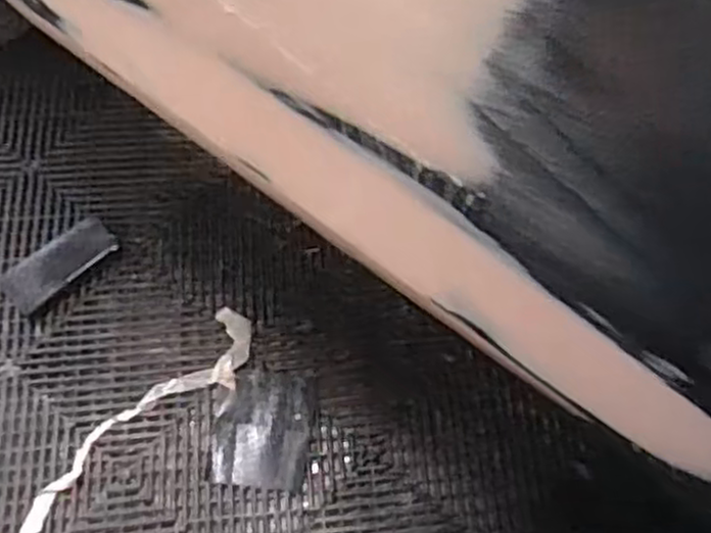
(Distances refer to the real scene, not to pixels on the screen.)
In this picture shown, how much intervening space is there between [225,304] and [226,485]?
226 millimetres

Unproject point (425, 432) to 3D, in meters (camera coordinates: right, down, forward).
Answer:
(0.084, 0.198, 0.903)

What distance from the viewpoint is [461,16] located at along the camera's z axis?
33.7cm

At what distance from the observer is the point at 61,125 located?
3.540ft

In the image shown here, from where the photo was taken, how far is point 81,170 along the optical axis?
3.455ft

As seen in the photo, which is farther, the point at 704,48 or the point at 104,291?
the point at 104,291

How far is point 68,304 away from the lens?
98.2cm

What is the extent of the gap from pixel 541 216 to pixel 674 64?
15.0 cm

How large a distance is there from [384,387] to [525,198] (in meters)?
0.550

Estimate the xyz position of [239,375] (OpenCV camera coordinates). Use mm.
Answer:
(-140, 133, 934)

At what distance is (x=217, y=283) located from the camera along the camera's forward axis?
0.992 meters

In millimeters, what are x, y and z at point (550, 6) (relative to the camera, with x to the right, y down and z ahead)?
(76, -102, 294)

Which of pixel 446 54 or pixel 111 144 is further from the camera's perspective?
pixel 111 144

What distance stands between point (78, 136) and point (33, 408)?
377 millimetres

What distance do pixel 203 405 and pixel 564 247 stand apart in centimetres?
60.9

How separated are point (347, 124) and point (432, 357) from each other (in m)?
0.509

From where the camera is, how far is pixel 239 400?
3.023ft

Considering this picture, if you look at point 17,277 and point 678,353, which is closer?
point 678,353

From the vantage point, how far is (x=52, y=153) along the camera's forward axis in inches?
41.95

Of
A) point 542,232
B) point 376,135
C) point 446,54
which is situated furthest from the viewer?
point 376,135

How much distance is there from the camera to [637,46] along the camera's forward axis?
0.922 ft

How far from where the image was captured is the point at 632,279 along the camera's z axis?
1.327 ft

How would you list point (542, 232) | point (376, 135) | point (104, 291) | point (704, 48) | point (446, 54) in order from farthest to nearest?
point (104, 291) → point (376, 135) → point (542, 232) → point (446, 54) → point (704, 48)
